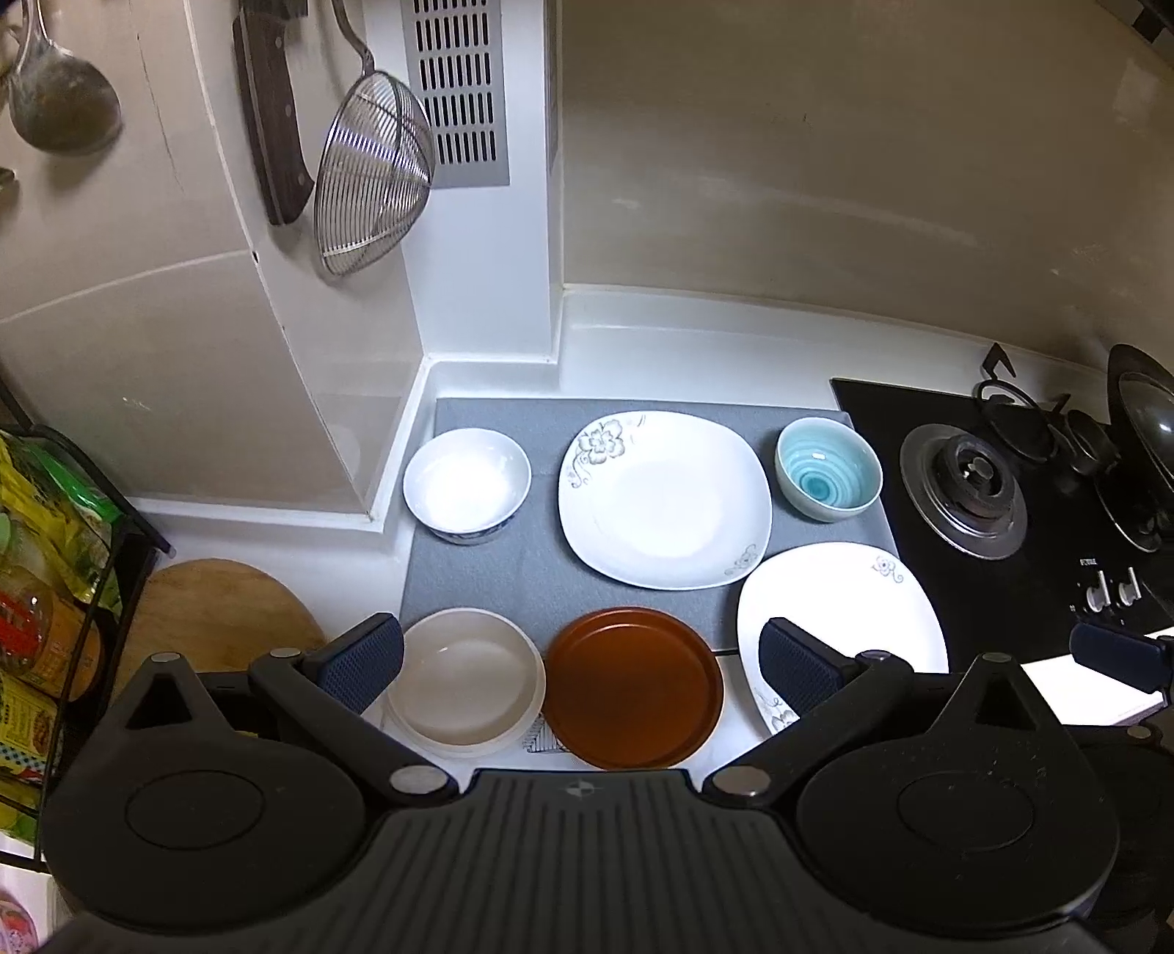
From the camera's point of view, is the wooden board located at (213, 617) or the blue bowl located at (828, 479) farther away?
The blue bowl
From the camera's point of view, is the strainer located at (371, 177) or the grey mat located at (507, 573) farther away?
The grey mat
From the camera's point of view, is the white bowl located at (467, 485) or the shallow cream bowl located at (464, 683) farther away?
The white bowl
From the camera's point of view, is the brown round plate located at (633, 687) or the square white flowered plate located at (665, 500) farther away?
The square white flowered plate
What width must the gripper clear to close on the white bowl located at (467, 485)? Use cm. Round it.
12 centimetres
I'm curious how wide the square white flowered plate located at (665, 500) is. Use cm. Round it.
20 centimetres
